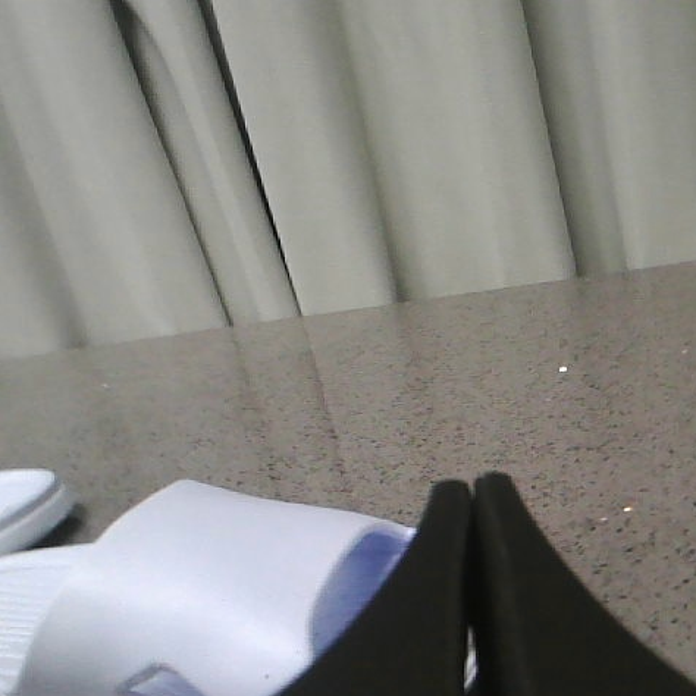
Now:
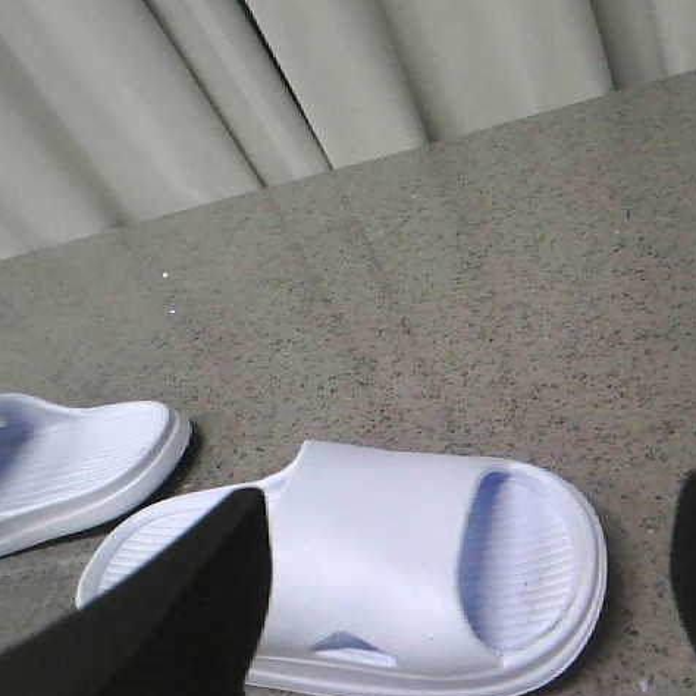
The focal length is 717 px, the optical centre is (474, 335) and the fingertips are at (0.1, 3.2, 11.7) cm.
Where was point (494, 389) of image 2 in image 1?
[411, 486]
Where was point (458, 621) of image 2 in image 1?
[304, 658]
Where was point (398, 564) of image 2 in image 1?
[247, 594]
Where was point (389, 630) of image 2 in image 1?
[216, 664]
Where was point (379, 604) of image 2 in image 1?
[212, 633]
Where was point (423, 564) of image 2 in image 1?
[274, 601]
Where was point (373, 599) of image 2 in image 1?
[206, 627]
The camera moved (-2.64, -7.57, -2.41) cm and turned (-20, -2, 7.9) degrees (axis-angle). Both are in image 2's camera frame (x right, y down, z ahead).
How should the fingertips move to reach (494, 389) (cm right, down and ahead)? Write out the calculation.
Same point in image 1: (411, 486)
Lens distortion: small
With the camera's turn undone = (411, 486) rotated by (20, 2, -7.9) degrees = (441, 239)
Disparity in y = 239 - 389 = -150 px
Pixels from centre = 239 - 335 = -96 px
Depth = (focal length * move down - pixels from centre * move ahead) / disparity = (717 * (-7.57) - (-96) * (-2.41)) / (-150) = (-5427.69 - 231.36) / (-150) = -5659.05 / (-150) = 37.7 cm
Right of the camera = (x - centre x) * depth / focal length = (494 - 474) * 37.7 / 717 = 1.1 cm
Down from the camera = (y - centre y) * depth / focal length = (389 - 335) * 37.7 / 717 = 2.8 cm
Offset = (right, down, depth) - fingertips = (1.1, 2.8, 37.7) - (0.1, 3.2, 11.7) = (1.0, -0.4, 26.0) cm
Between the fingers? no
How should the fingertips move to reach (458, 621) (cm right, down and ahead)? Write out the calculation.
Same point in image 1: (304, 658)
Lens distortion: small
With the camera's turn undone = (304, 658) rotated by (20, 2, -7.9) degrees = (370, 404)
Disparity in y = 404 - 621 = -217 px
Pixels from centre = 404 - 335 = 69 px
Depth = (focal length * move down - pixels from centre * move ahead) / disparity = (717 * (-7.57) - 69 * (-2.41)) / (-217) = (-5427.69 - (-166.29)) / (-217) = -5261.4 / (-217) = 24.2 cm
Right of the camera = (x - centre x) * depth / focal length = (458 - 474) * 24.2 / 717 = -0.5 cm
Down from the camera = (y - centre y) * depth / focal length = (621 - 335) * 24.2 / 717 = 9.7 cm
Offset = (right, down, depth) - fingertips = (-0.5, 9.7, 24.2) - (0.1, 3.2, 11.7) = (-0.6, 6.5, 12.5) cm
Between the fingers? no
